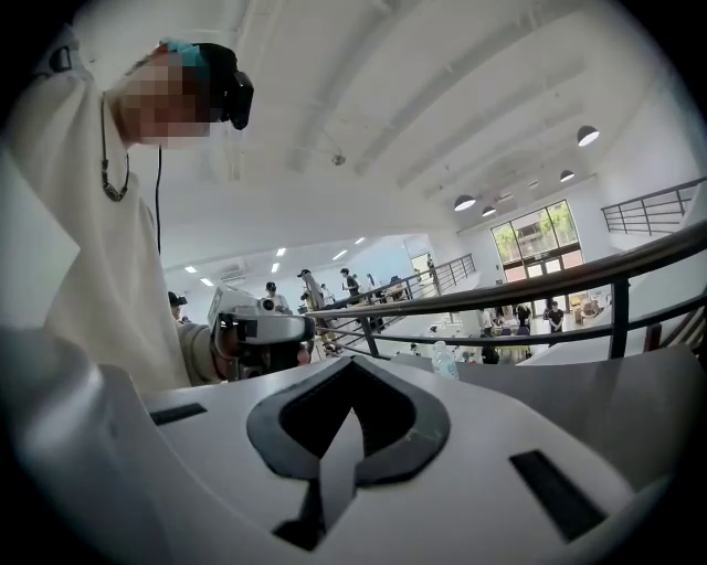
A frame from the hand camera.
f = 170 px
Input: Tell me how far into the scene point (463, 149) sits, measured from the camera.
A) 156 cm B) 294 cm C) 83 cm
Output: B) 294 cm
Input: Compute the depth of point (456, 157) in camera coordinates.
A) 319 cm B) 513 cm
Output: A) 319 cm
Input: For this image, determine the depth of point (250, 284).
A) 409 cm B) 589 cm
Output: B) 589 cm
